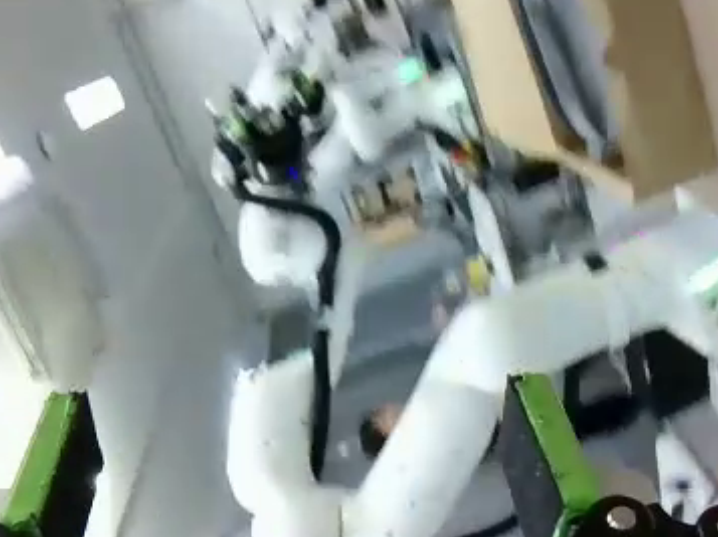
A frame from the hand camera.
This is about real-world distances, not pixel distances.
Between the spot at pixel (395, 85) and the spot at pixel (413, 186), the distance is 90 centimeters.
The image puts the spot at pixel (99, 409) at a depth of 310 centimeters.
The box located at (666, 101) lies at roughly 53 centimeters from the camera.
